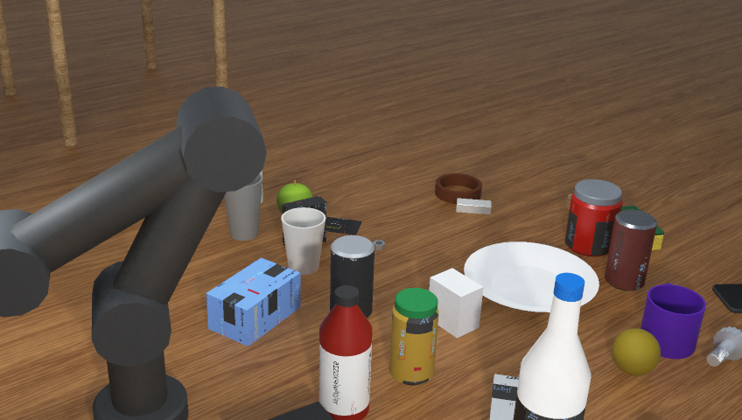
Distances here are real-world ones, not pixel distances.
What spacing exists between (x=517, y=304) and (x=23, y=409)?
740 millimetres

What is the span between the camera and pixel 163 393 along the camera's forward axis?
1.114 meters

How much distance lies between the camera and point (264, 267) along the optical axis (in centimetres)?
136.9

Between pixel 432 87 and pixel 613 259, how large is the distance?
99.8cm

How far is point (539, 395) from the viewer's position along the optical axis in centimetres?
94.2

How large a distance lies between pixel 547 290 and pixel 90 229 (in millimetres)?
766

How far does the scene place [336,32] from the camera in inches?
108.47

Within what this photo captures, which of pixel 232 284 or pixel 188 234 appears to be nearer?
pixel 188 234

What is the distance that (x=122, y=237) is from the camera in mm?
1567

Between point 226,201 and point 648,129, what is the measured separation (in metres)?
1.097

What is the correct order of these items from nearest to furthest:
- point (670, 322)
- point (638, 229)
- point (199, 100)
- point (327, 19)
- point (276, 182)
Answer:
point (199, 100)
point (670, 322)
point (638, 229)
point (276, 182)
point (327, 19)

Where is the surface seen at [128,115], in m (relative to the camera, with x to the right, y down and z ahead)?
(-0.572, -0.222, 2.081)

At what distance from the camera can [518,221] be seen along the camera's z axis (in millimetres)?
1671

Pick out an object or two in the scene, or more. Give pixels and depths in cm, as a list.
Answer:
- bolt [725, 346]: 127.7 cm
- can [630, 249]: 142.6 cm

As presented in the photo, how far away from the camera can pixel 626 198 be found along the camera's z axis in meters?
1.777

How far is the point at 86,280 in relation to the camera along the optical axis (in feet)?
4.720

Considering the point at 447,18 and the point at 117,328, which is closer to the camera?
the point at 117,328

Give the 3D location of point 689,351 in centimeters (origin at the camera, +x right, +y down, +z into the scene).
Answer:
(46.8, 20.8, 130.1)
